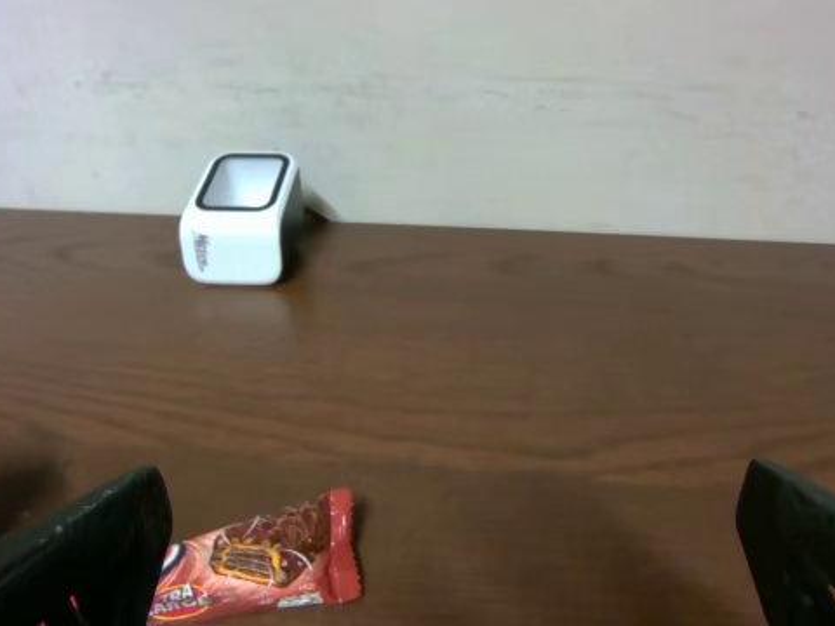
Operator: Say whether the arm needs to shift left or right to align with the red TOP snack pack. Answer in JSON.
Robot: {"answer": "left"}
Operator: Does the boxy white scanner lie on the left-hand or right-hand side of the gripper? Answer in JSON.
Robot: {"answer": "left"}
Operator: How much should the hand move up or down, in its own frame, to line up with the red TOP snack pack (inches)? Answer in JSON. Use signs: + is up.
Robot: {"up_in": -5.2}
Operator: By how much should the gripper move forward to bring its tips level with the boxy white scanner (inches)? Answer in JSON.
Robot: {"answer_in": 15.2}
